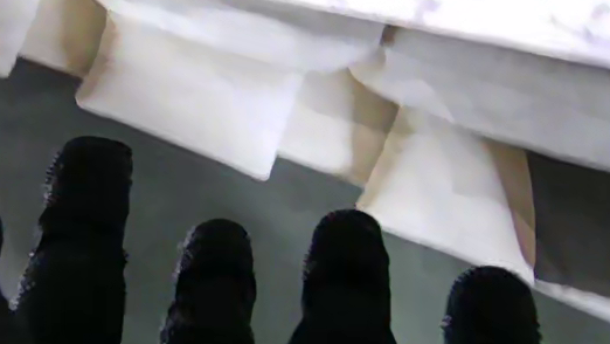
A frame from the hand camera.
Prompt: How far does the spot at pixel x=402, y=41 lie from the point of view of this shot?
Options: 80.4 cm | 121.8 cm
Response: 80.4 cm

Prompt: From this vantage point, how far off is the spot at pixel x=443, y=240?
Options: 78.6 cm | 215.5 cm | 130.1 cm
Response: 78.6 cm

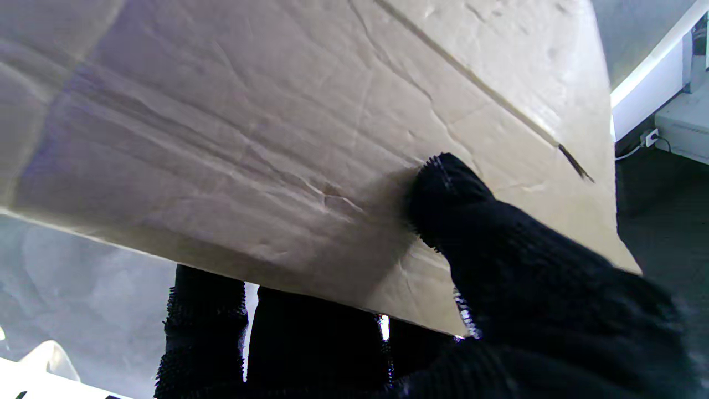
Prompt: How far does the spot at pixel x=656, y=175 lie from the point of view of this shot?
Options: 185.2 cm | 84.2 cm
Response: 185.2 cm

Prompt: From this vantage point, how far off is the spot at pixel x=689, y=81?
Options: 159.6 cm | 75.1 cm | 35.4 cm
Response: 159.6 cm

